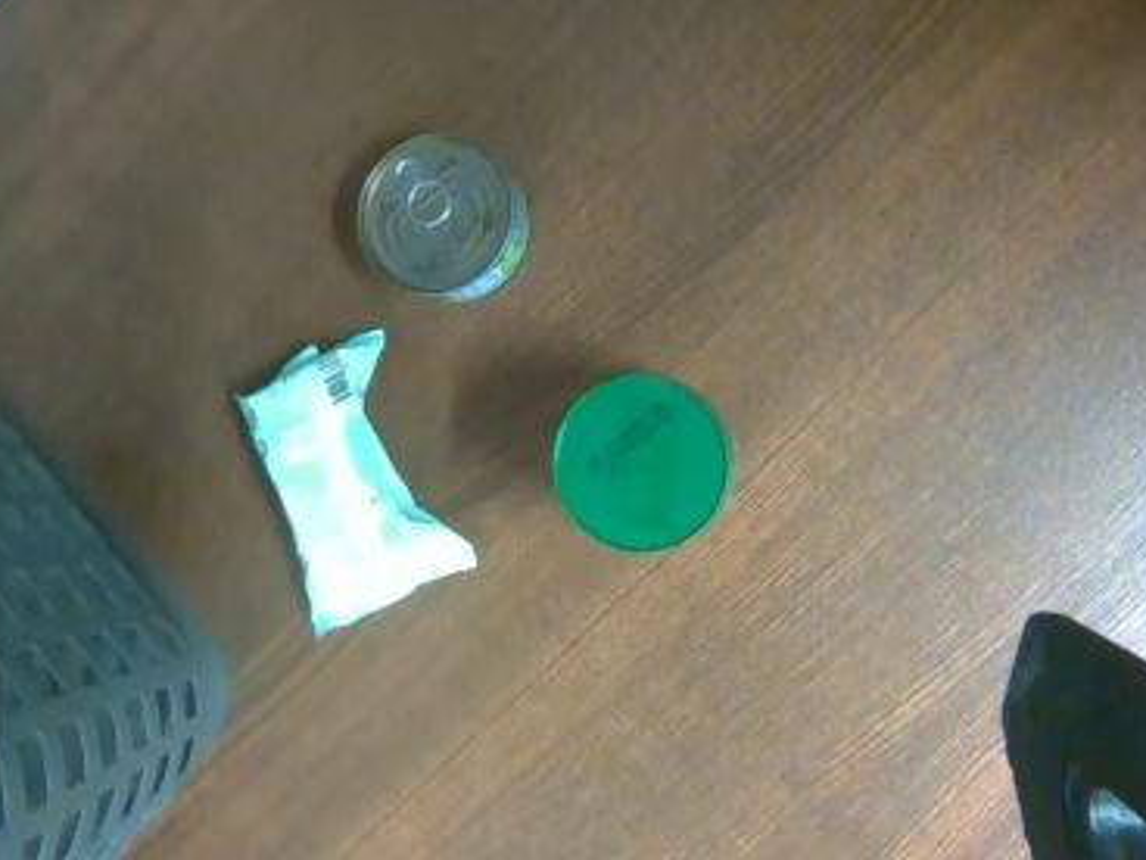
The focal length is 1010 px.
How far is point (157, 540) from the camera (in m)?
0.515
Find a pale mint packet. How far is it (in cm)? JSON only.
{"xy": [375, 546], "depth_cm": 45.2}
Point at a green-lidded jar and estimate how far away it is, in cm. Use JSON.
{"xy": [646, 440], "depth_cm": 37.5}
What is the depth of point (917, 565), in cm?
42.1
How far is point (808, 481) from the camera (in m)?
0.437
